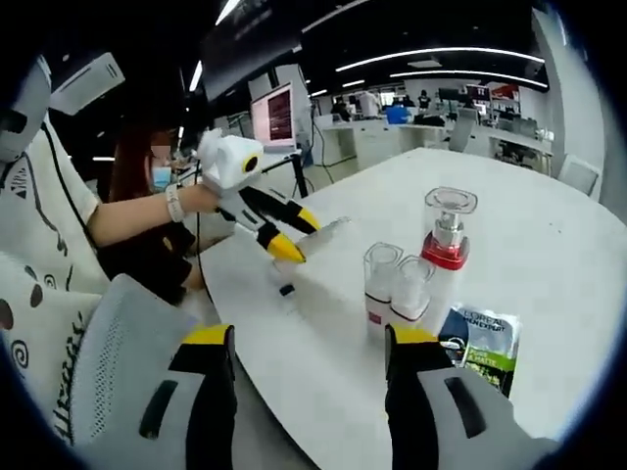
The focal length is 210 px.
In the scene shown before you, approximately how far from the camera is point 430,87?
352.5cm

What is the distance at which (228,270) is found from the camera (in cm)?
39.6

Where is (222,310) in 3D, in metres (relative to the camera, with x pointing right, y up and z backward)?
(-0.144, -0.124, -0.303)

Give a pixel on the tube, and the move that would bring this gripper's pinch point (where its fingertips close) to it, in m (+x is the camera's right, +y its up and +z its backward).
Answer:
(325,235), offset (0.007, 0.056, -0.116)

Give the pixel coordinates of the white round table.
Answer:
(549,255)

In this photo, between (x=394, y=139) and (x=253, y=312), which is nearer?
(x=253, y=312)

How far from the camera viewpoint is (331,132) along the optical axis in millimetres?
3329

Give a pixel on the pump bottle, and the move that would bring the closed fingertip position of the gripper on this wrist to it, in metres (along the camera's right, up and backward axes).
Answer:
[446, 245], offset (0.087, 0.048, 0.001)

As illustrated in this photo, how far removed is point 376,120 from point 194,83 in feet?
10.690

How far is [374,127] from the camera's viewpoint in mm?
2371

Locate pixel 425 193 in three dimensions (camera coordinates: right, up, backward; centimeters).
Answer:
(31.2, 11.4, -49.1)

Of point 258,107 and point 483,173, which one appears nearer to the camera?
point 483,173

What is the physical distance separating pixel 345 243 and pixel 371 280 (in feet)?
0.750

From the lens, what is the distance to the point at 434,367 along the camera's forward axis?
0.197 feet

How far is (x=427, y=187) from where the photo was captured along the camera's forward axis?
520 mm

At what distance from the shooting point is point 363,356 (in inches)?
7.76

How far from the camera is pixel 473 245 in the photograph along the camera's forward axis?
28.8cm

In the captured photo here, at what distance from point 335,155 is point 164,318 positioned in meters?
3.754

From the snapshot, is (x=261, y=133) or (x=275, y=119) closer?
(x=275, y=119)

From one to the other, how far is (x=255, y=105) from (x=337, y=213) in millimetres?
637
